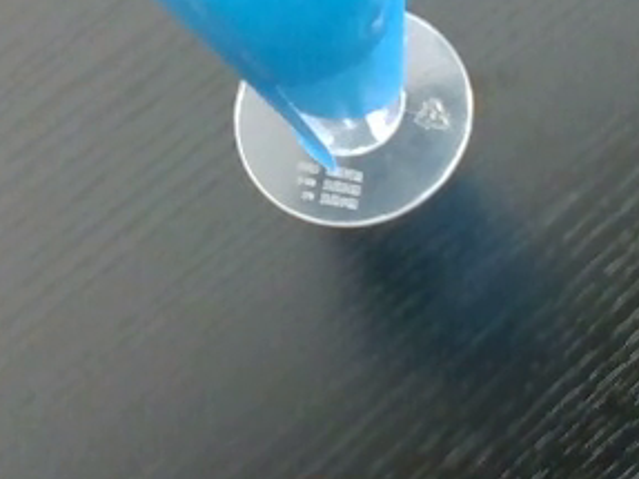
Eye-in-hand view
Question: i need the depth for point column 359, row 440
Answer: 282mm

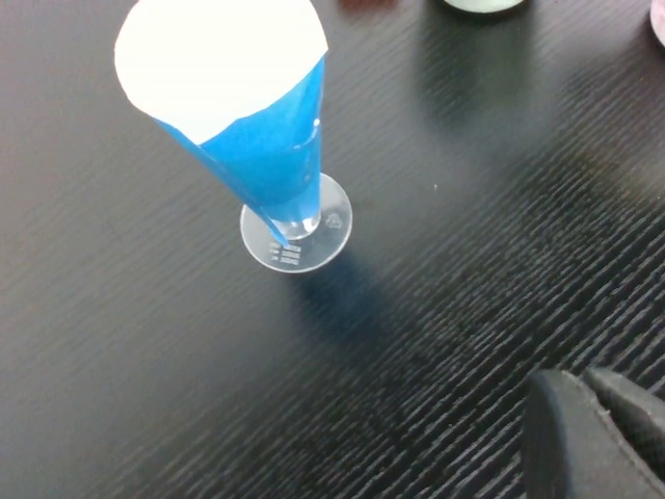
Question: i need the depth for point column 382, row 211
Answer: 304mm

